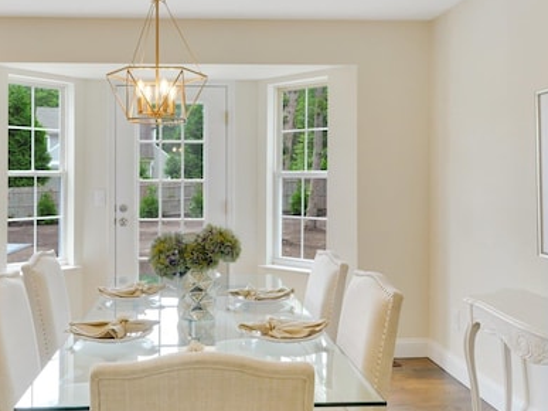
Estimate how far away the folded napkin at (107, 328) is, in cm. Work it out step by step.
Endpoints: (70, 332), (156, 324)
Actual size ≈ 32.0 cm
Size in pixels = √((156 - 70)² + (332 - 324)²) = 86 px
Focal length ≈ 550 px
Depth = focal length × actual size / size in pixels = 550 × 32.0 / 86 = 204.7 cm
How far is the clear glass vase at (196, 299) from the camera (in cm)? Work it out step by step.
Endpoints: (198, 271), (198, 321)
Actual size ≈ 21.8 cm
Size in pixels = 321 - 271 = 50 px
Depth = focal length × actual size / size in pixels = 550 × 21.8 / 50 = 239.8 cm
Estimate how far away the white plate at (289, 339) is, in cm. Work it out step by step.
Endpoints: (245, 335), (323, 334)
Actual size ≈ 27.7 cm
Size in pixels = √((323 - 245)² + (335 - 334)²) = 78 px
Depth = focal length × actual size / size in pixels = 550 × 27.7 / 78 = 195.3 cm
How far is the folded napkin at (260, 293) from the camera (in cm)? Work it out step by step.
Endpoints: (228, 294), (293, 293)
Actual size ≈ 31.4 cm
Size in pixels = √((293 - 228)² + (294 - 293)²) = 65 px
Depth = focal length × actual size / size in pixels = 550 × 31.4 / 65 = 265.7 cm
